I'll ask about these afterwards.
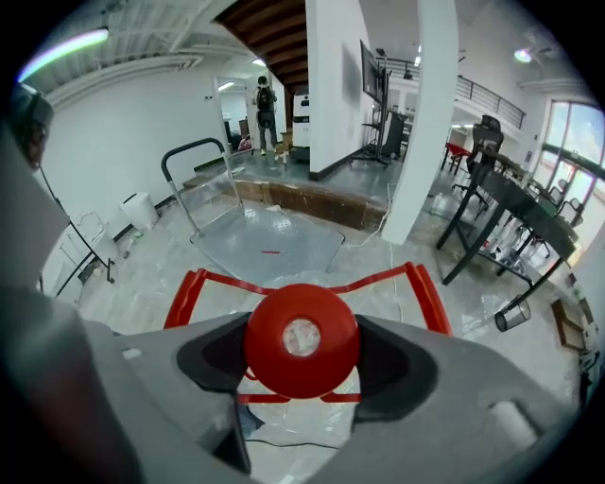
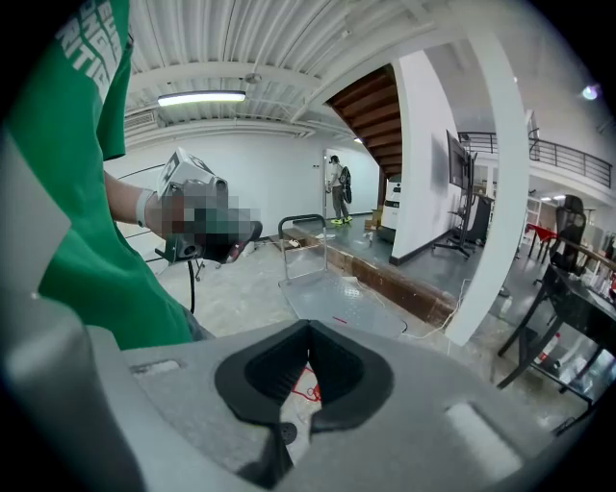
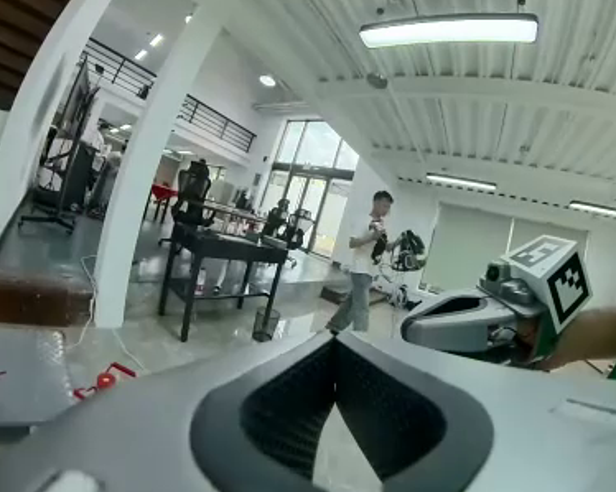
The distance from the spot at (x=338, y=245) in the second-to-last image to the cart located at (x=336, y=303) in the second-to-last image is 1.20 m.
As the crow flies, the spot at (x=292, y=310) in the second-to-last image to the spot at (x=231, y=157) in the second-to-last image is 3.16 m.
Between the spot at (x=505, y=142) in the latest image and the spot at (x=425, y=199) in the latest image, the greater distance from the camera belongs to the spot at (x=425, y=199) in the latest image.
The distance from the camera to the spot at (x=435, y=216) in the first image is 0.98 m.
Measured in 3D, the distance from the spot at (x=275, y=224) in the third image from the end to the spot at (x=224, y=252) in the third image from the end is 0.43 m.
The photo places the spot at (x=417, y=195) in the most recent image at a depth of 4.81 m.
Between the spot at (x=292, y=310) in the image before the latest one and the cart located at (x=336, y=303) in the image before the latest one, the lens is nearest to the cart located at (x=336, y=303) in the image before the latest one.
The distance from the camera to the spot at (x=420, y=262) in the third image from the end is 1.00 m.
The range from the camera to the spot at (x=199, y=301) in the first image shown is 0.83 m.
